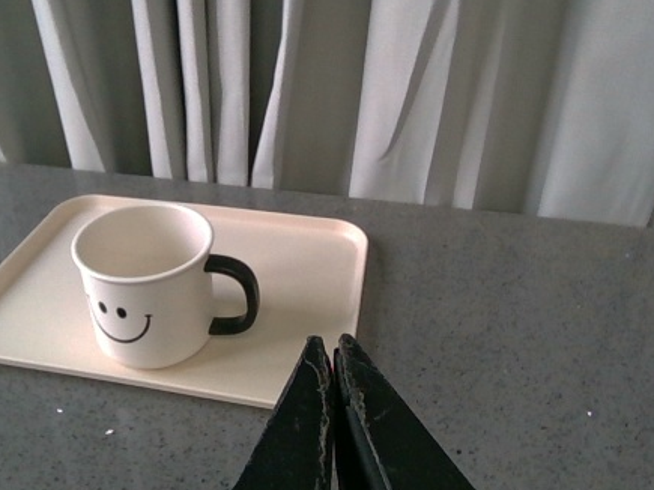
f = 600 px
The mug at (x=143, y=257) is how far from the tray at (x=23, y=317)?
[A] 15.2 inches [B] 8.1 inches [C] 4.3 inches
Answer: C
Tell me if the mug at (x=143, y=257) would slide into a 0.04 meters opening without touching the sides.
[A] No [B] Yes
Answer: A
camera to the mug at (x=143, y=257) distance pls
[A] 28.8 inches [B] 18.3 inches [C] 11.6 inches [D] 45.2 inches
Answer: B
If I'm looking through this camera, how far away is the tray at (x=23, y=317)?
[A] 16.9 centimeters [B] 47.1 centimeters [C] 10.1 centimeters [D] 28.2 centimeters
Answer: B
